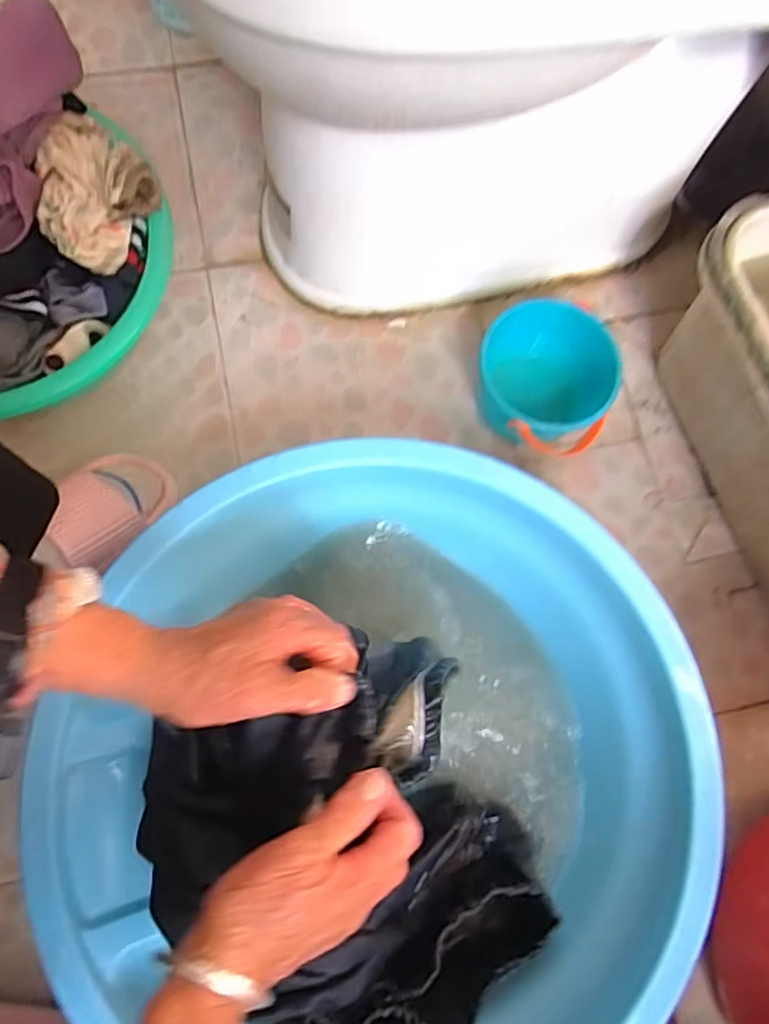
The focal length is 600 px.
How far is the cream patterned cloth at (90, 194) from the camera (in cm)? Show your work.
Opposite edges: (41, 142), (157, 210)
True span ≈ 12.2 cm
Span in the image = √((157 - 41)² + (210 - 142)²) = 134 px
Depth = focal length × true span / span in the image = 600 × 12.2 / 134 = 54.6 cm
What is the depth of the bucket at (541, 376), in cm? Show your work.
Opposite edges: (551, 298), (551, 450)
True span ≈ 16.3 cm
Span in the image = 450 - 298 = 152 px
Depth = focal length × true span / span in the image = 600 × 16.3 / 152 = 64.3 cm
